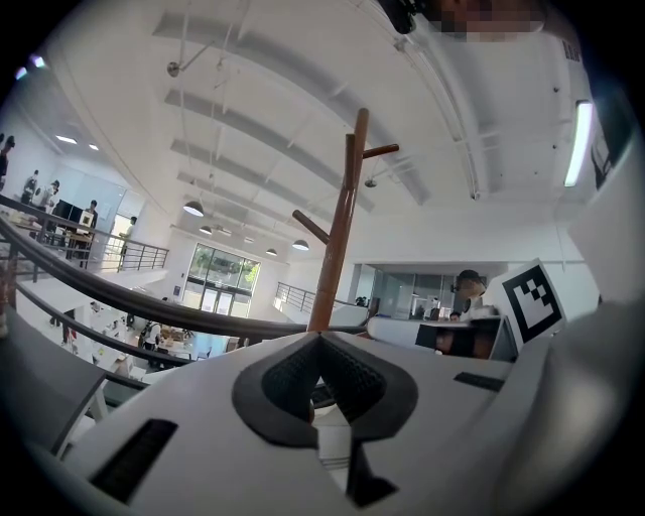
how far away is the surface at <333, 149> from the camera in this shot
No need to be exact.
2.7 m
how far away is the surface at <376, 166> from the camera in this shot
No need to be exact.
2.6 m
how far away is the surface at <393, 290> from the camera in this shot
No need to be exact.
4.9 m
